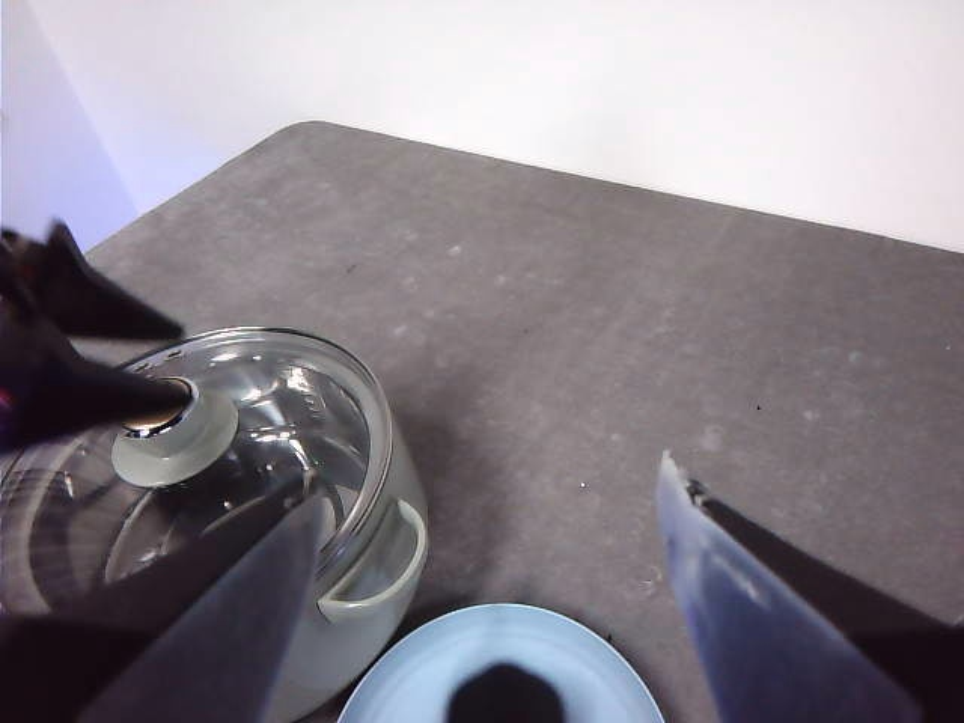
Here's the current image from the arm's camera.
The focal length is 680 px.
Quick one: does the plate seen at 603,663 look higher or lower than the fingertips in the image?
Lower
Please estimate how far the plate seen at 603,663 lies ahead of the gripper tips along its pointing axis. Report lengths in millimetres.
~209 mm
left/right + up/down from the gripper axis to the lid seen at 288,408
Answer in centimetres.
15.1 cm to the left / 14.3 cm down
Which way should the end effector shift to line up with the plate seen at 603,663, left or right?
Right
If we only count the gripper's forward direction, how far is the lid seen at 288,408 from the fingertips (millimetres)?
~340 mm
